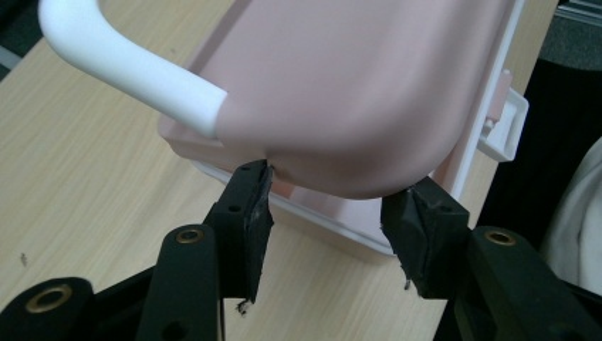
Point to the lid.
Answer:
(355, 91)

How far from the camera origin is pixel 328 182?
92mm

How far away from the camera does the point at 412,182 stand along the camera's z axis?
84 mm

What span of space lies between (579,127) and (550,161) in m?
0.049

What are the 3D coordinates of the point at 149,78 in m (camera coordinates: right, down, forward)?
(-0.064, -0.039, 0.131)

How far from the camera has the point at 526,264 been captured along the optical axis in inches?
2.39

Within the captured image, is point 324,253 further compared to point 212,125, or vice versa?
point 324,253

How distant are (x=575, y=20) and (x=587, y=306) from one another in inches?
56.86

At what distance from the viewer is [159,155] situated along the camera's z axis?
33.7cm

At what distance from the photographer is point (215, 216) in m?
0.074

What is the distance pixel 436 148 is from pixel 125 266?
0.315 meters

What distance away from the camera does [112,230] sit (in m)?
0.312

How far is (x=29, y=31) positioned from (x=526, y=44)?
2.006 meters

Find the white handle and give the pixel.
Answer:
[121, 64]

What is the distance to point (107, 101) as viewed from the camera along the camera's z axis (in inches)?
14.76

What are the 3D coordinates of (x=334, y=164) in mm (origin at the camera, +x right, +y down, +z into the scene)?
(10, -2, 84)

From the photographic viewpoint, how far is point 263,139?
0.104 m

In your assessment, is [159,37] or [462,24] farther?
[159,37]
